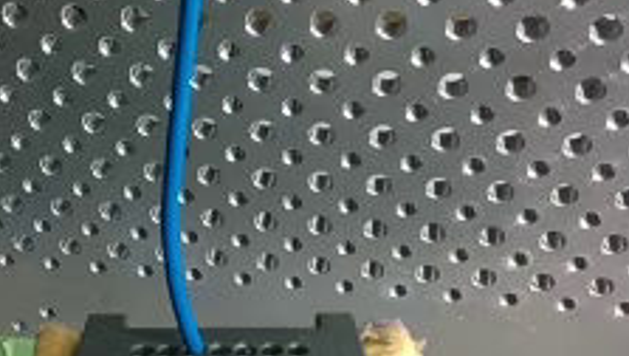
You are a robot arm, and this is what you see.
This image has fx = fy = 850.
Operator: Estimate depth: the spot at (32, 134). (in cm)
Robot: 29.9
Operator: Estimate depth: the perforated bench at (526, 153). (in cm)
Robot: 28.7
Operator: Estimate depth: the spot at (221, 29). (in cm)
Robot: 26.9
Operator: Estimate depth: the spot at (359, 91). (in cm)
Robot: 27.9
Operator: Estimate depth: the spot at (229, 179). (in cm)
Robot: 30.3
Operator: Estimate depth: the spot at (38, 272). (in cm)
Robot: 34.0
